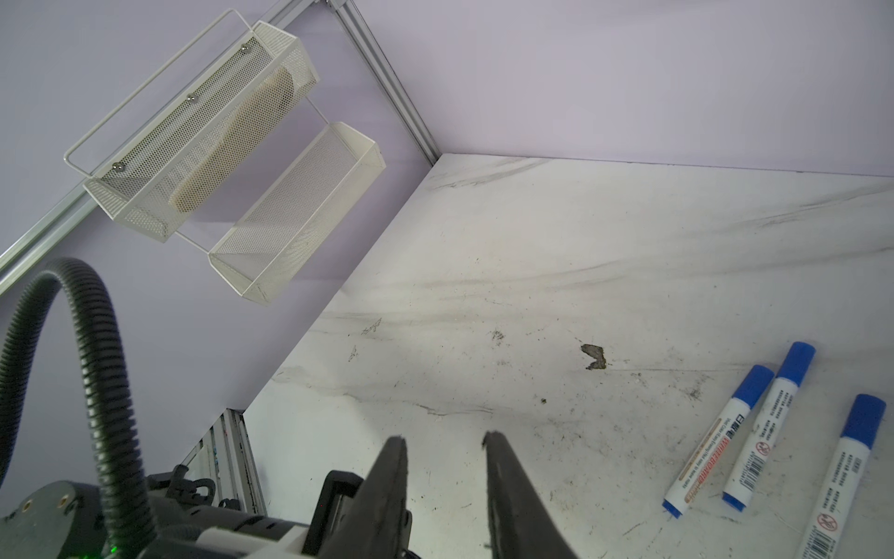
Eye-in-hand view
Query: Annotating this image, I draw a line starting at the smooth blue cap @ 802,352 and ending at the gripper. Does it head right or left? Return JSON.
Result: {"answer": "left"}
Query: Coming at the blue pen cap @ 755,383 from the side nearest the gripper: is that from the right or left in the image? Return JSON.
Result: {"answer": "left"}
